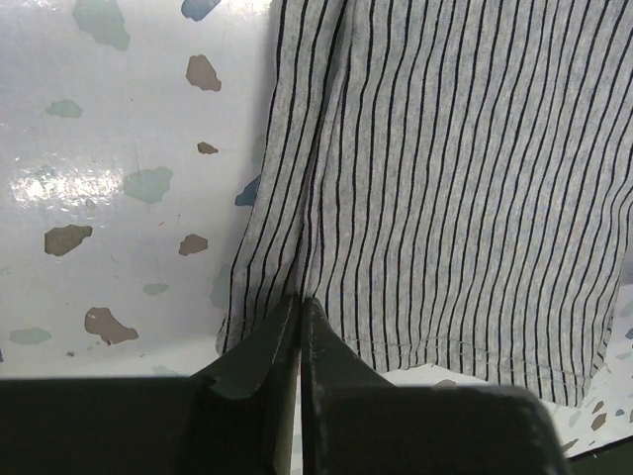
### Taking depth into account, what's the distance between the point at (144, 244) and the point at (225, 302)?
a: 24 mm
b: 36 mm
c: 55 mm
b

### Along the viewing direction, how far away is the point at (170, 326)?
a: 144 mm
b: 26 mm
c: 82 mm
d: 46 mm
a

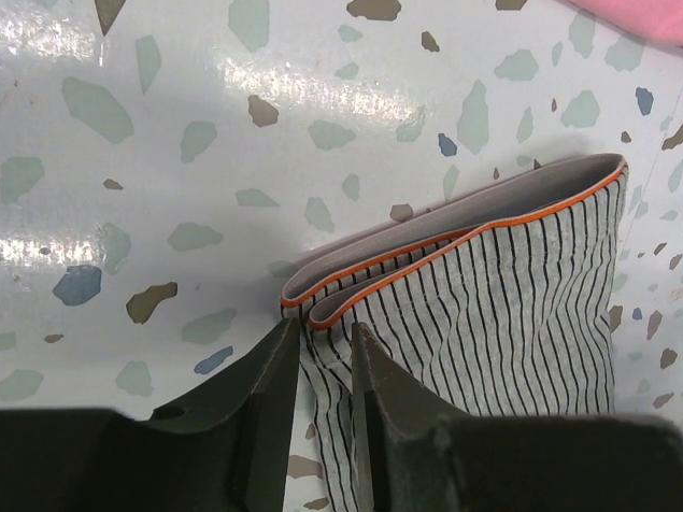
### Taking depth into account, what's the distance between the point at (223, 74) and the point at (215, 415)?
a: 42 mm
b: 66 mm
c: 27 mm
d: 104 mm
d

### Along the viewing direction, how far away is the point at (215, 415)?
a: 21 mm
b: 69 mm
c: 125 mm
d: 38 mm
b

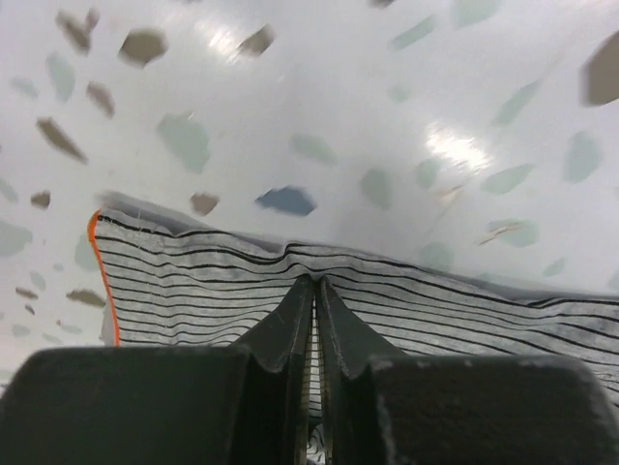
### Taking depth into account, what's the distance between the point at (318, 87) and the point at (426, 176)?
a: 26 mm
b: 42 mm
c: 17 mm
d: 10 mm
b

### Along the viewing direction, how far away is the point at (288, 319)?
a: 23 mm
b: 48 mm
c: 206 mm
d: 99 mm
d

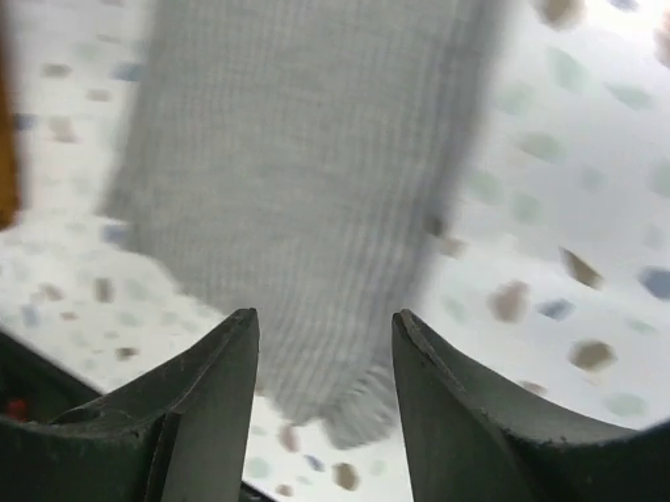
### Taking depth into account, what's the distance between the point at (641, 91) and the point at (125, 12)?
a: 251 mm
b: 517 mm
a

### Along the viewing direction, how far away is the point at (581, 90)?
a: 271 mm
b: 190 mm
b

